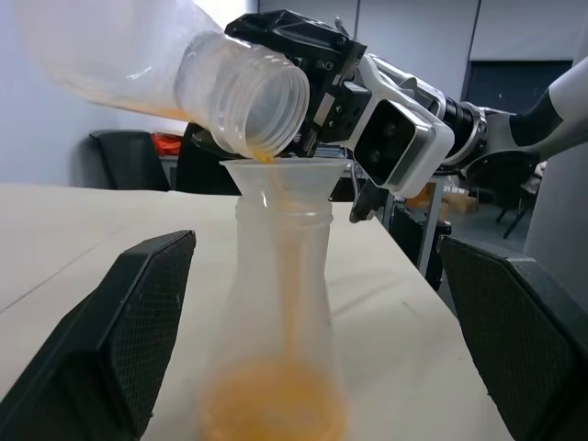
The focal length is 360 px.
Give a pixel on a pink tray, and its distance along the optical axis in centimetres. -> pink tray not found
Point to a funnel, then give the depth in centimetres. -> <278, 181>, 14.7 centimetres
Which is the more distant of the spot at pixel <435, 300> and the spot at pixel <248, 21>? -> the spot at pixel <435, 300>
